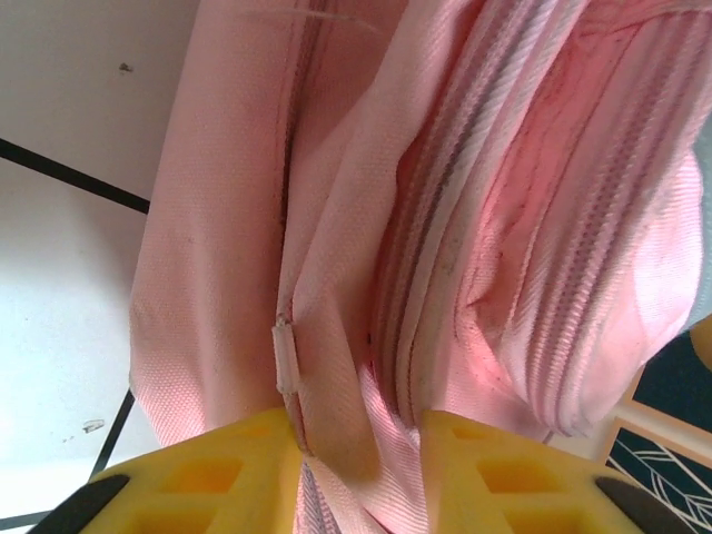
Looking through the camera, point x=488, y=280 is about 11 cm away.
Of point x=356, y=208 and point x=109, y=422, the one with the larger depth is point x=109, y=422.
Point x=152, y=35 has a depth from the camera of 12 cm.
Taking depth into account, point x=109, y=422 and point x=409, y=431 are 10 cm apart.
